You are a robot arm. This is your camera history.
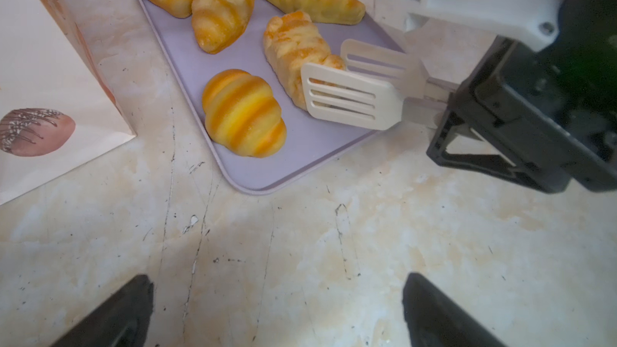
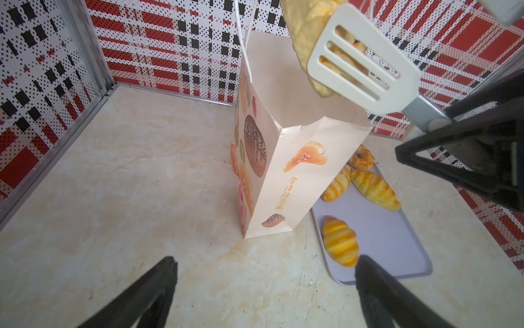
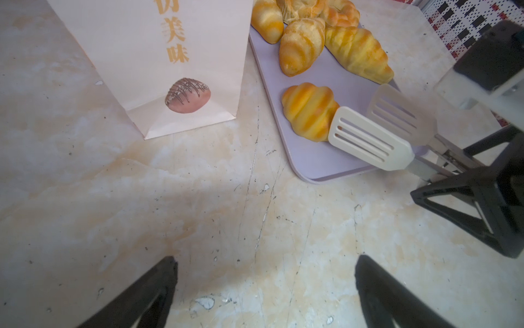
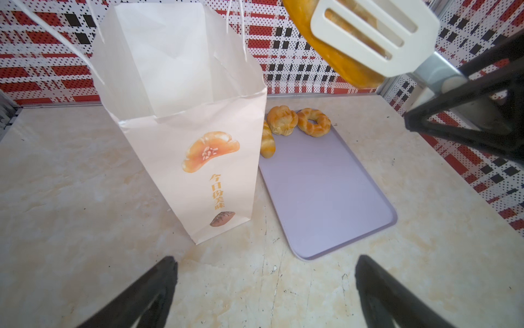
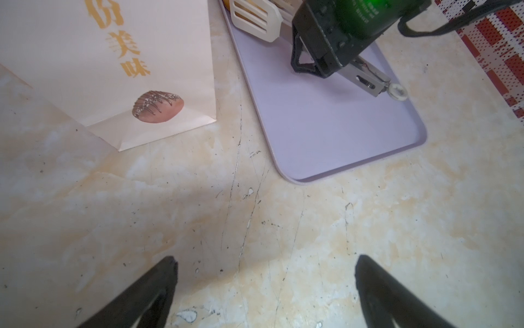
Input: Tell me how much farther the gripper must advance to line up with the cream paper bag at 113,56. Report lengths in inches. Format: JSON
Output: {"answer_in": 3}
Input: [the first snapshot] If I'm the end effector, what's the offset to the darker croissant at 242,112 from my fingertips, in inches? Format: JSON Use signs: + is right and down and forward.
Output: {"right_in": -1, "down_in": 0, "forward_in": 6}
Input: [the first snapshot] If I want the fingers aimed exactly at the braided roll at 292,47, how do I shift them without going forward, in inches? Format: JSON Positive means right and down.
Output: {"right_in": 1, "down_in": -2}
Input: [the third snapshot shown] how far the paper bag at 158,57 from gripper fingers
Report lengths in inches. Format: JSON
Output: {"answer_in": 6}
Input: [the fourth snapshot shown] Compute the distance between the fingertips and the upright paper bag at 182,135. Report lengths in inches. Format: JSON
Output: {"answer_in": 4}
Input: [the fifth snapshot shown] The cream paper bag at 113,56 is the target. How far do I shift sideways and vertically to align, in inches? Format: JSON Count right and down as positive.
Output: {"right_in": -4, "down_in": -4}
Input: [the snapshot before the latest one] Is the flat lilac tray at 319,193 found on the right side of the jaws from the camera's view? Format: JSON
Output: {"answer": true}
